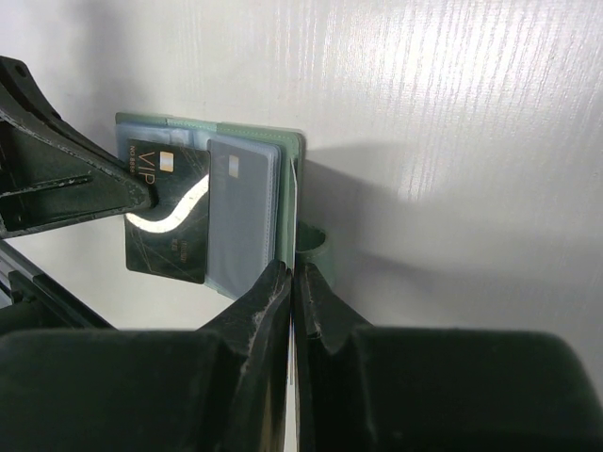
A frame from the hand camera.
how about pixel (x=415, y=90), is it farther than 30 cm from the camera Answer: no
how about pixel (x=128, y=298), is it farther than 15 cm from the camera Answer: yes
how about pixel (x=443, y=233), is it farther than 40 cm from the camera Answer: no
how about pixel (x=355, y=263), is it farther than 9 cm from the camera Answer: yes
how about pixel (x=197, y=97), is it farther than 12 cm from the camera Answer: yes
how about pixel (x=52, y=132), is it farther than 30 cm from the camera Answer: no
